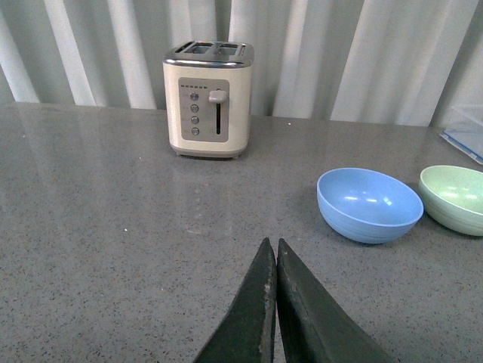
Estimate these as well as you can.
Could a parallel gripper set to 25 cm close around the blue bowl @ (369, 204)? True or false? True
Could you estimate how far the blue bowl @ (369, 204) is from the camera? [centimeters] 44.2 cm
